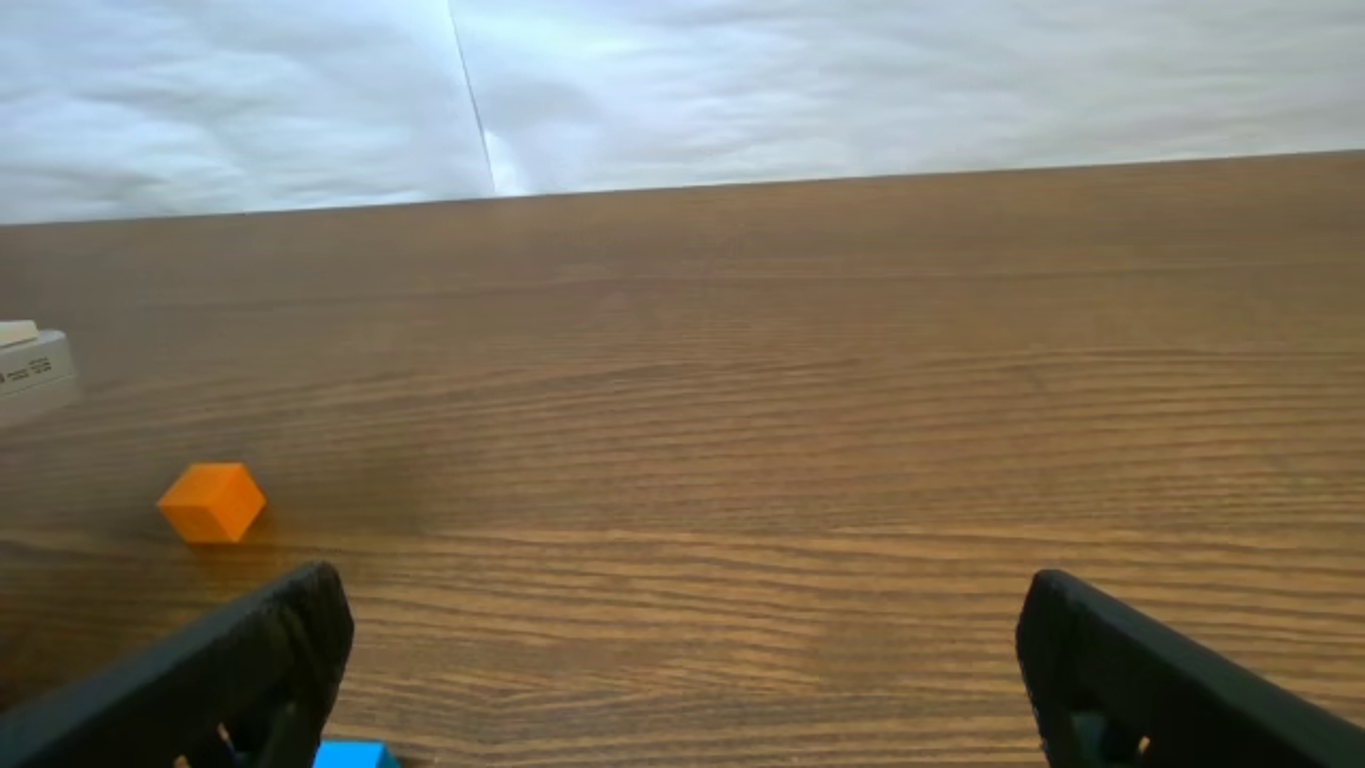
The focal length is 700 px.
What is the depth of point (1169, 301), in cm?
40.6
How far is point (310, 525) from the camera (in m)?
0.33
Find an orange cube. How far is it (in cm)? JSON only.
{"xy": [210, 502], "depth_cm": 30.8}
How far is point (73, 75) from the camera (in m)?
0.59
